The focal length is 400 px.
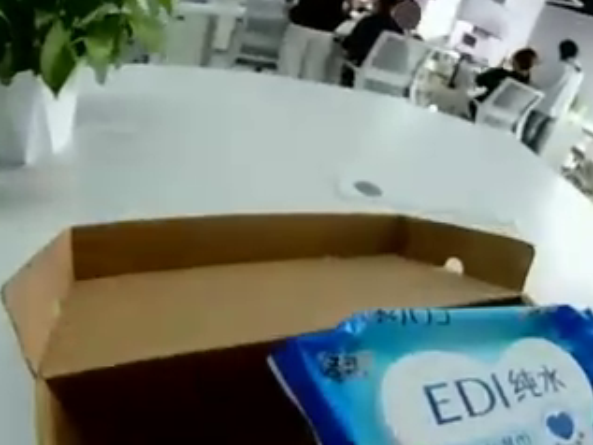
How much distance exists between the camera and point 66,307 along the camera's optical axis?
21.0 cm

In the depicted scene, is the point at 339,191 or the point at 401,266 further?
the point at 339,191

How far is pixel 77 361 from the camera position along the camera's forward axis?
145 millimetres

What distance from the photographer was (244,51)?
2935 millimetres

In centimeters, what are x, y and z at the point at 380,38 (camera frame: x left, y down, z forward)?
(-50.1, -126.6, 243.9)

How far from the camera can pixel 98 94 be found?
0.695 m

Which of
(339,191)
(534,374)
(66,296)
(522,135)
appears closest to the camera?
(534,374)

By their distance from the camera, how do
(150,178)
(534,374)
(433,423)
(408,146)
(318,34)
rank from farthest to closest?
(318,34) > (408,146) > (150,178) > (534,374) > (433,423)

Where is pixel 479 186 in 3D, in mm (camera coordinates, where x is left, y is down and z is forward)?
(-321, -75, 655)

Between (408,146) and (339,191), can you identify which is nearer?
(339,191)

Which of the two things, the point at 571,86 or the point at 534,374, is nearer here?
the point at 534,374

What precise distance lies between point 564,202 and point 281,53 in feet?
8.071

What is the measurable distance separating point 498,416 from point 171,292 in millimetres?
198

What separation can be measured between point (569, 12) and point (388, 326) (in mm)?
7088

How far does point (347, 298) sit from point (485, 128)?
3.527 ft

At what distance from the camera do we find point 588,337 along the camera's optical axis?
158 millimetres

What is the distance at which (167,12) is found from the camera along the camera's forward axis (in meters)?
0.478

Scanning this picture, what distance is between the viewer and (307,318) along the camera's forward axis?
0.651ft

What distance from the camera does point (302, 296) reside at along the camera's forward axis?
0.776 feet

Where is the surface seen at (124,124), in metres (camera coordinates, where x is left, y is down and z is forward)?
(0.276, -0.165, 0.580)

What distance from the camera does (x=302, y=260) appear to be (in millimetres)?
335

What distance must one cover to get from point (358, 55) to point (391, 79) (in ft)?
0.995

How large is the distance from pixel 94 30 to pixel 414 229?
42.3 centimetres
